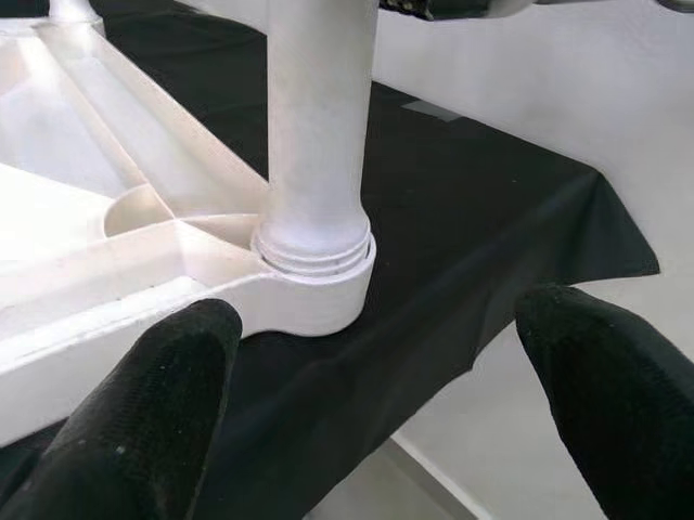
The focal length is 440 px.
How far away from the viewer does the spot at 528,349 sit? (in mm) approximately 97 mm
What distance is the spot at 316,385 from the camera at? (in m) approximately 0.197 m
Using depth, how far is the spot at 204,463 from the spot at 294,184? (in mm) approximately 116 mm
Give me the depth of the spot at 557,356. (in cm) approximately 8.4 cm
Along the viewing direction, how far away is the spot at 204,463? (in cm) approximately 7.7 cm
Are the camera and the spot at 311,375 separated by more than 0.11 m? yes
